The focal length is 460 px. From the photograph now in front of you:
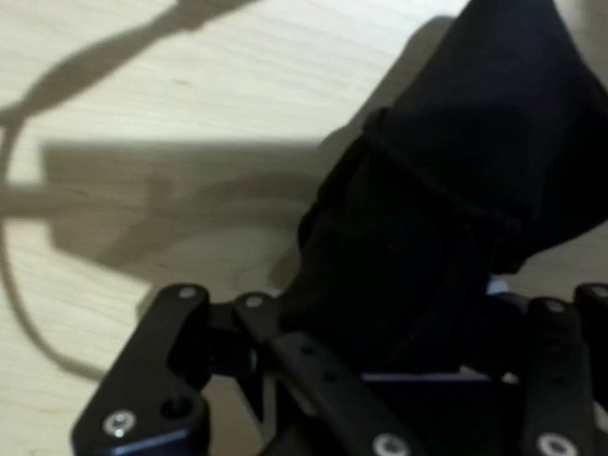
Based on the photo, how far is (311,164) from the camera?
15.6cm

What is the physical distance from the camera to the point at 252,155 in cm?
15.5

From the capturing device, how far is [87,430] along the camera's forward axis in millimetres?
78

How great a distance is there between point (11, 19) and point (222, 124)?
0.072m

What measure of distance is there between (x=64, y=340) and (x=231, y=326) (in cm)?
10.5

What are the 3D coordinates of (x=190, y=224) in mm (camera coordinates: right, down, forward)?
(-41, -1, 165)

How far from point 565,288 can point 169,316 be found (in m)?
0.140

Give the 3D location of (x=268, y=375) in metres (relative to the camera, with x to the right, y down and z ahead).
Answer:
(-0.008, 0.032, 0.100)

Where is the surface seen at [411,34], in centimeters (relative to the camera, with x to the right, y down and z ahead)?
(3.2, -5.8, 14.1)

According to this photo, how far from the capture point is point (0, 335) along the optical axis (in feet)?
0.604

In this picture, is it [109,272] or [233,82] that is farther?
[109,272]

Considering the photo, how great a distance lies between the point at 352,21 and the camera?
5.49 inches

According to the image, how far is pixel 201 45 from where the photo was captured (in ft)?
0.467

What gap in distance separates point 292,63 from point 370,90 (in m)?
0.026

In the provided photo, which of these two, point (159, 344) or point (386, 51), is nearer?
point (159, 344)

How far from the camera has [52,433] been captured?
0.669ft

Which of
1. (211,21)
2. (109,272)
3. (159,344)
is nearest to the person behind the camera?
(159,344)

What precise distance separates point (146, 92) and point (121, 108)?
0.010 meters

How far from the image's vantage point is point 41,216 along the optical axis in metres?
0.165

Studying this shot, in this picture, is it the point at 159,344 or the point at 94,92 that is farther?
the point at 94,92

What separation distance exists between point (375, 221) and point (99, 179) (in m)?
0.099

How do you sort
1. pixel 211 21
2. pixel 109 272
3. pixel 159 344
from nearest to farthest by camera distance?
pixel 159 344 < pixel 211 21 < pixel 109 272

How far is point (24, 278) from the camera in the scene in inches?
6.87
